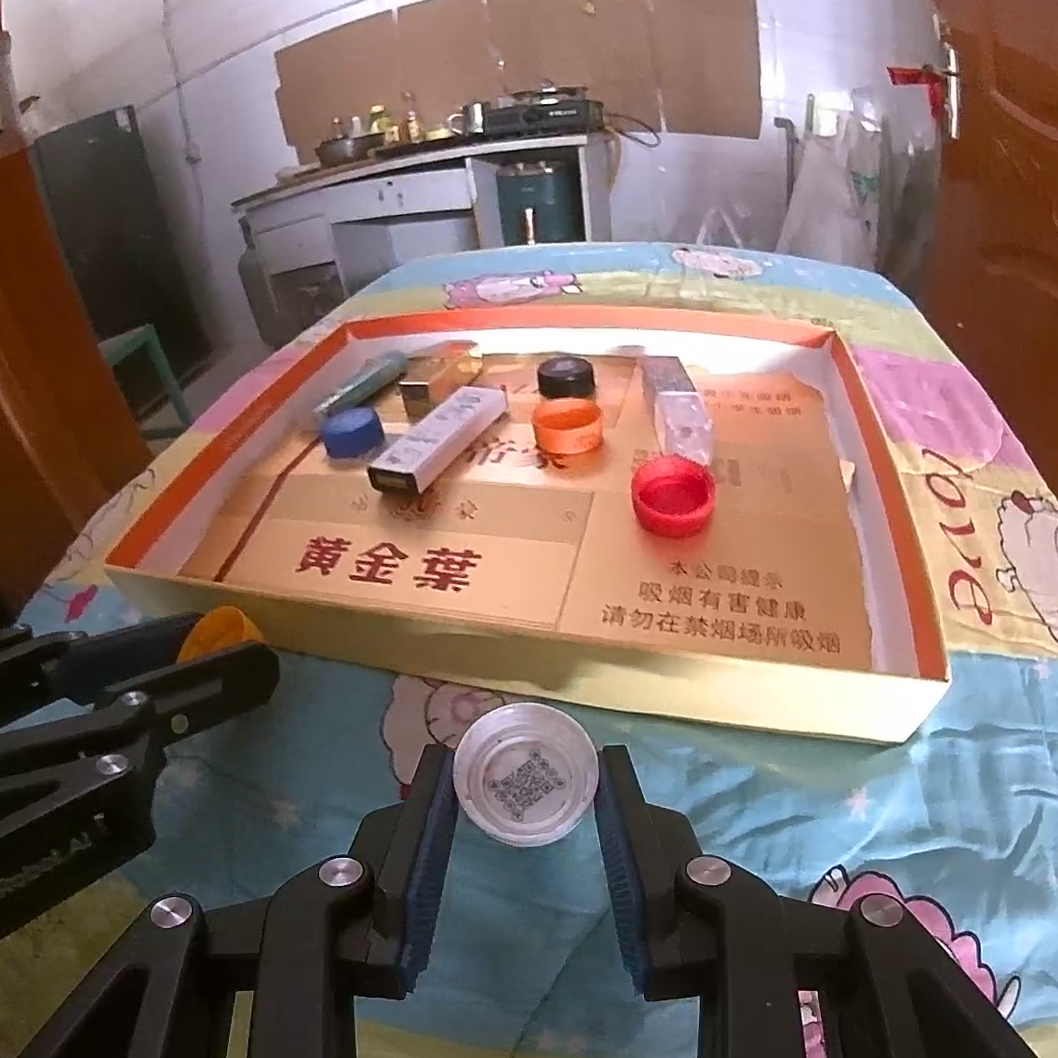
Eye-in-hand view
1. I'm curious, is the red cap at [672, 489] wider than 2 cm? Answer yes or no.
Yes.
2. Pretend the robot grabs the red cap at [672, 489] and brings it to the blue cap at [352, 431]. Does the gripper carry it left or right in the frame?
left
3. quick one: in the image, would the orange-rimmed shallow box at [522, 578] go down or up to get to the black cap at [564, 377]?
up
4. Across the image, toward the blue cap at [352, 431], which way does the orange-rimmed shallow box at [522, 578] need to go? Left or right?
left
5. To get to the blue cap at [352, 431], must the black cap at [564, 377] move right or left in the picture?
left
